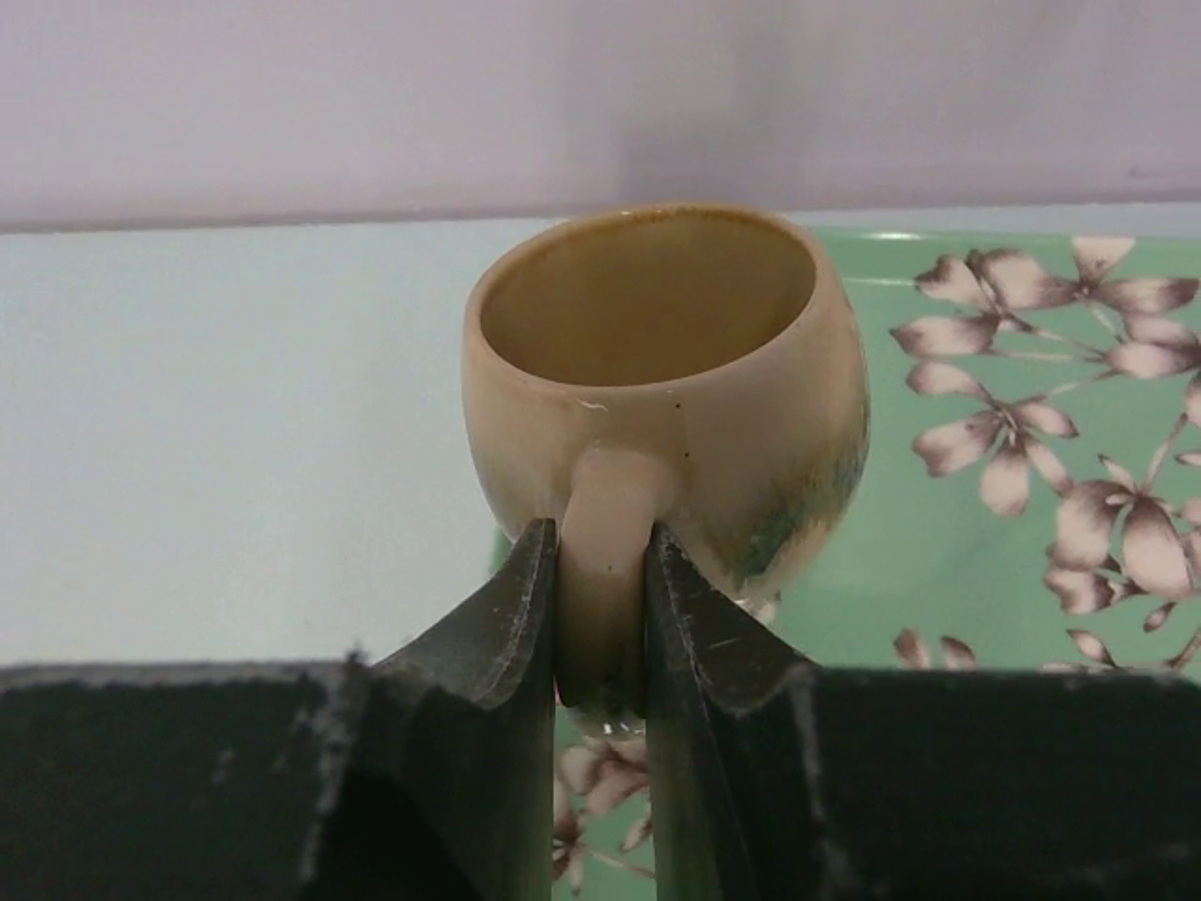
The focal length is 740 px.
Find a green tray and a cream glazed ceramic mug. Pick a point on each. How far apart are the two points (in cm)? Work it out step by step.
Green tray: pixel (1019, 534), depth ≈ 23.1 cm
Cream glazed ceramic mug: pixel (590, 430), depth ≈ 14.6 cm
Difference in the image plane ≈ 13.7 cm
Depth difference = 23.1 − 14.6 = 8.5 cm
Total distance = √(difference in the image plane² + depth difference²) = √(13.7² + 8.5²) = 16.1 cm
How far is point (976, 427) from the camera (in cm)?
24.5
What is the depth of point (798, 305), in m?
0.177
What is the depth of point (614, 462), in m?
0.143
